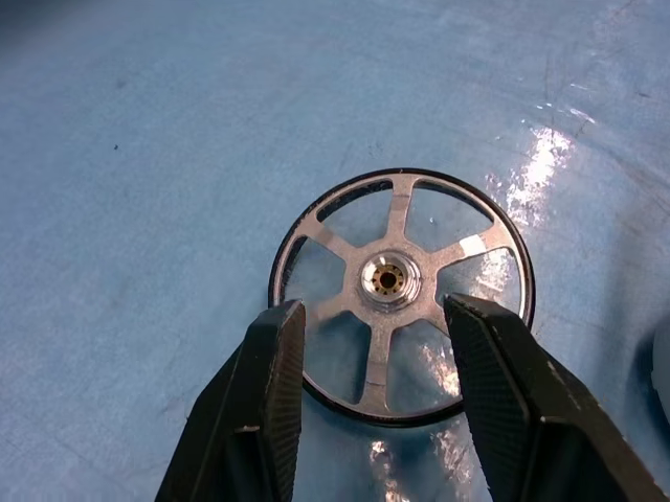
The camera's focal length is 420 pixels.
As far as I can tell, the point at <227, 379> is 2.9 inches from the camera.
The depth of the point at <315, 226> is 5.9 inches.
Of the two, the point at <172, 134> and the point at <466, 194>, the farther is the point at <172, 134>.
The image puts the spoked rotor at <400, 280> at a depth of 5.0 inches.
